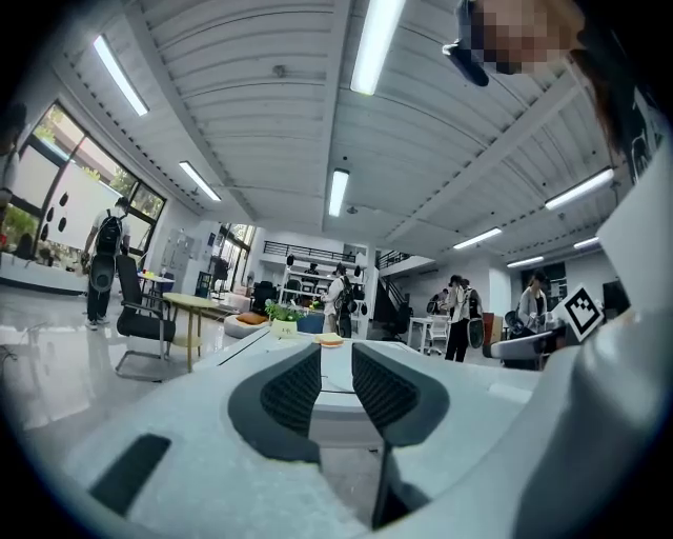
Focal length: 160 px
Does point (363, 215) lie farther from the camera than point (378, 190)? (Y/N) Y
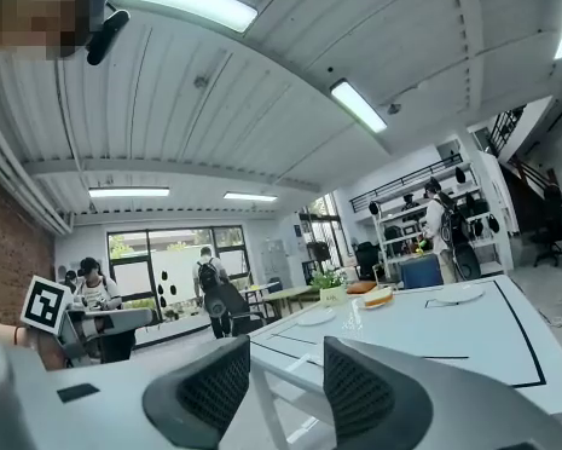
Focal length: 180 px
Does point (428, 108) lie farther from the camera than point (171, 220)? (Y/N) N
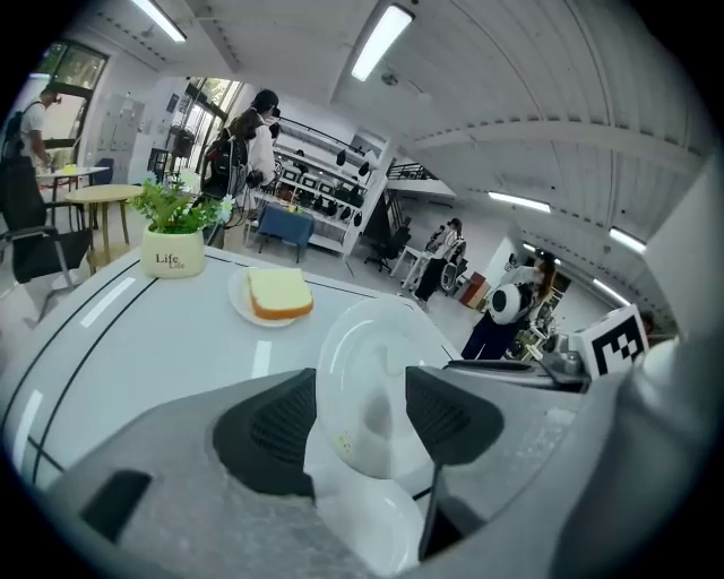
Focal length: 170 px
Does point (464, 281) lie farther from the camera than point (474, 148)? (Y/N) Y
